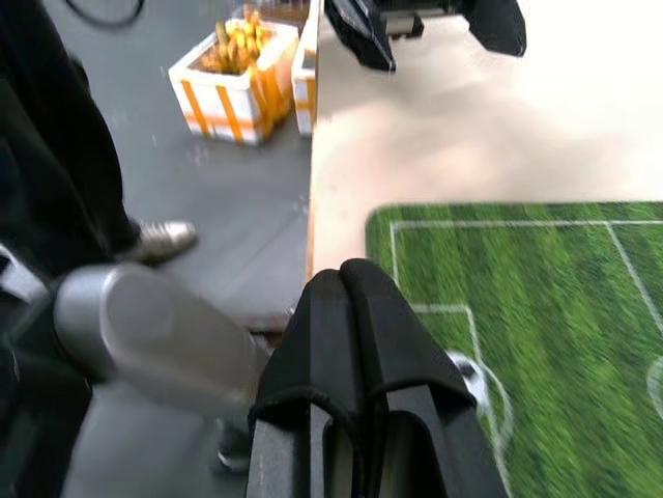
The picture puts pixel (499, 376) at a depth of 16 cm.
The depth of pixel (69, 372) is 28 cm.
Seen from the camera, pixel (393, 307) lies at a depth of 7 cm.
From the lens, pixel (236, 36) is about 141 cm away.
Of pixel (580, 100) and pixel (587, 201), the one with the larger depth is pixel (580, 100).
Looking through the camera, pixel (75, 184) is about 79 cm away.
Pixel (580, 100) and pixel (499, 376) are 21 cm apart.
